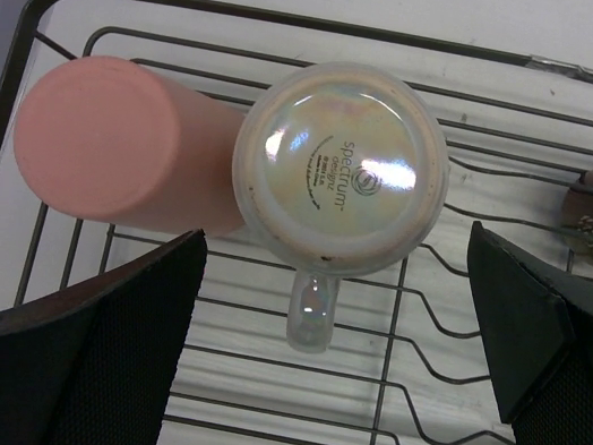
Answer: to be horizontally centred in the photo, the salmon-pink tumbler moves right.
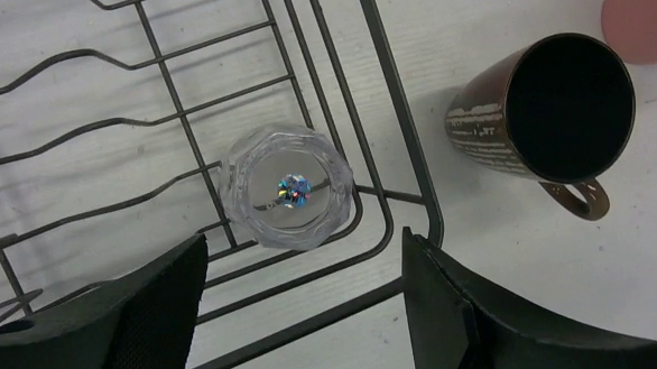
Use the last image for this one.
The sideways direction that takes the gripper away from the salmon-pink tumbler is left.
